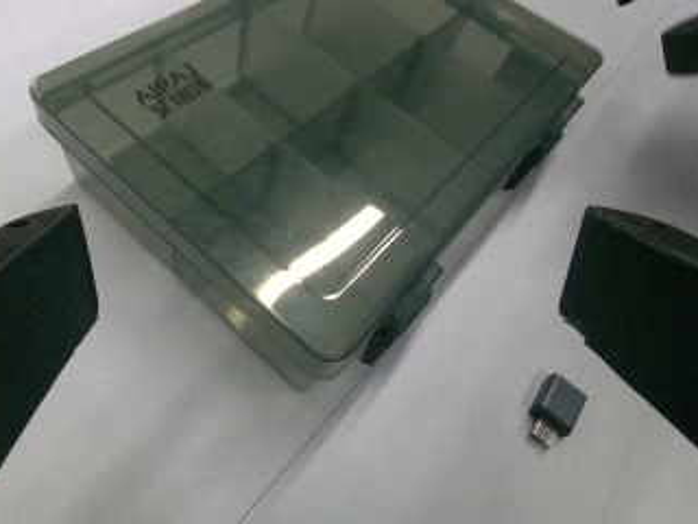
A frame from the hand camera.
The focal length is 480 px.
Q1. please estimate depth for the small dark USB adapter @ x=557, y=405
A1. ~0.17 metres.

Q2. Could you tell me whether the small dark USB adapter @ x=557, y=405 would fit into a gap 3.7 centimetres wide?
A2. Yes.

